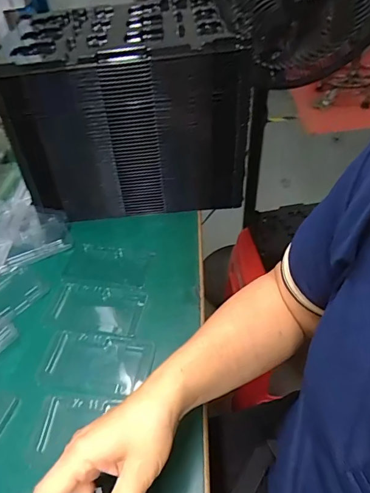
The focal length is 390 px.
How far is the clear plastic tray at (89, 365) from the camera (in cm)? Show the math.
Opposite edges: (46, 354), (150, 372)
Actual size ≈ 12.4 cm
Size in pixels = √((150 − 46)² + (372 − 354)²) = 106 px
Distance from the camera = focal length × actual size / size in pixels = 390 × 12.4 / 106 = 45.6 cm
